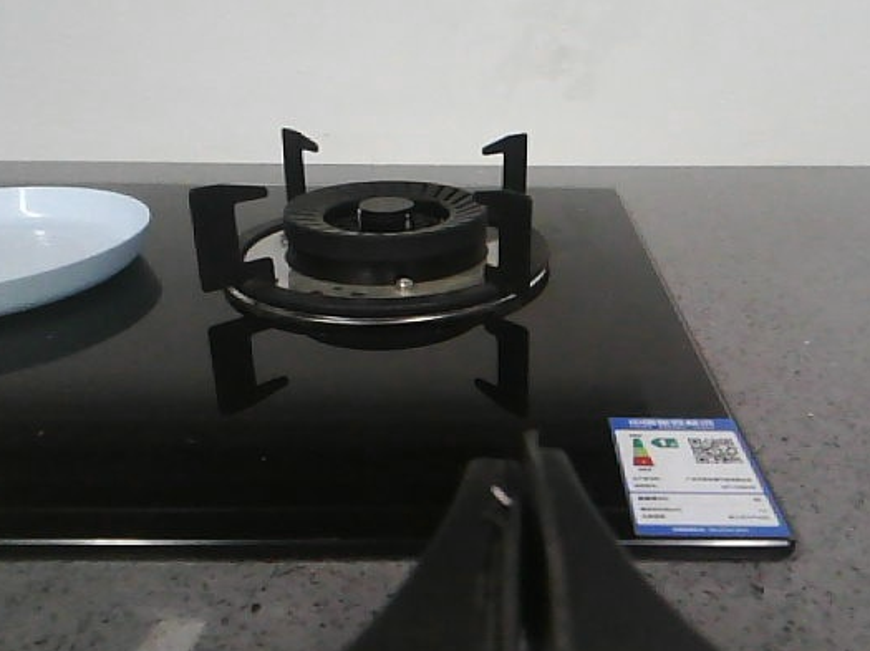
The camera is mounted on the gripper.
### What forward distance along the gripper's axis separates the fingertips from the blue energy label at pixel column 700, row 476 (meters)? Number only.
0.131

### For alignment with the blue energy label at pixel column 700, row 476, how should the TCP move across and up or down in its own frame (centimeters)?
right 6.0 and down 7.8

